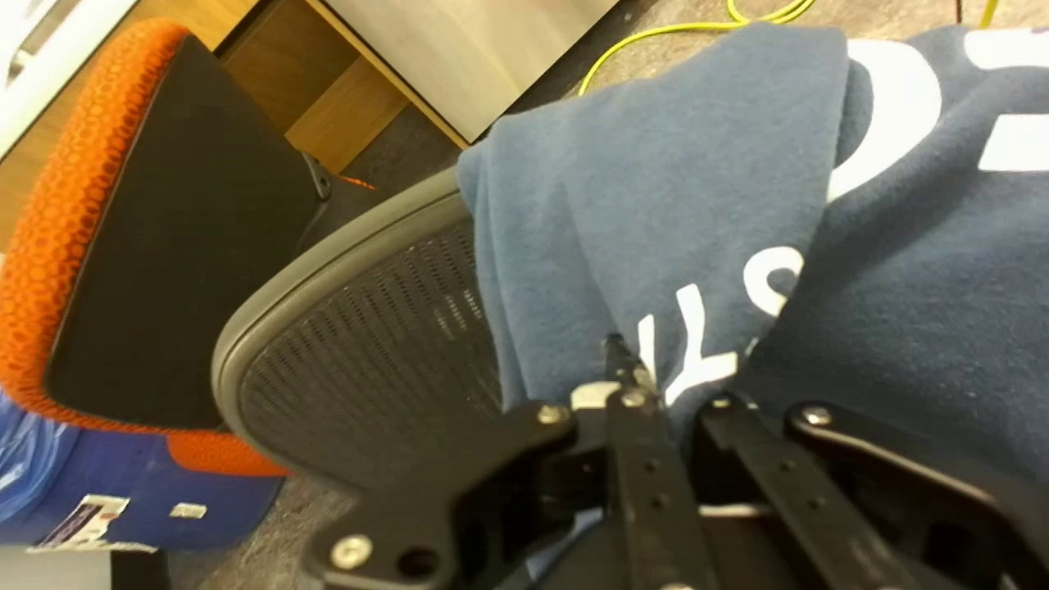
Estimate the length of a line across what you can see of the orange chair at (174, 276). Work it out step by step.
True size ≈ 43.9 cm
Opposite edges: (119, 430), (243, 90)
Size in pixels = √((243 - 119)² + (430 - 90)²) = 362 px
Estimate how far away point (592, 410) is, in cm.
13.1
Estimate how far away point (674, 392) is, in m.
0.132
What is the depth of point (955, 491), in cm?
9.7
